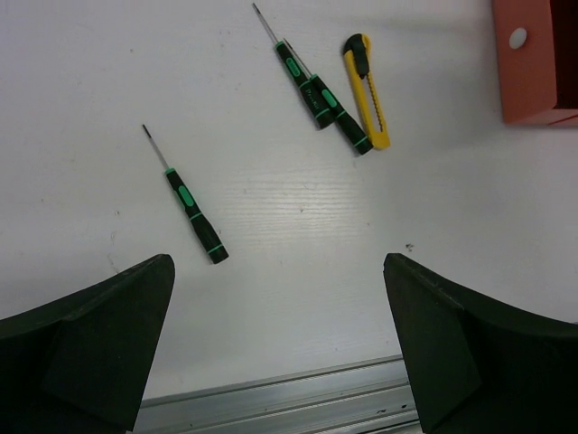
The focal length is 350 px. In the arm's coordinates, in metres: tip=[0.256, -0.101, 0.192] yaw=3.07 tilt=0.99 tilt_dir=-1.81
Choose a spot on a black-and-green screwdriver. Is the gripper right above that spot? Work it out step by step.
Black-and-green screwdriver: pixel (205, 232)
Where the gripper would land: (235, 256)
Offset right in the image ≈ -0.029 m
Offset up in the image ≈ 0.022 m
Image right, in the arm's axes = (cos(yaw), sin(yaw)) = (cos(3.07), sin(3.07)) = (-0.997, 0.072)
Image up, in the arm's axes = (-sin(yaw), cos(yaw)) = (-0.072, -0.997)
Move = offset right * image right + offset up * image up = -0.029 * (-0.997, 0.072) + 0.022 * (-0.072, -0.997) = (0.027, -0.024) m
New position = tip + move = (0.256, -0.101) + (0.027, -0.024) = (0.283, -0.125) m
Distance to move = sqrt(0.027^2 + (-0.024)^2) = 0.036 m
Lined up (within 0.02 m)? 0.036 >= 0.02, so no
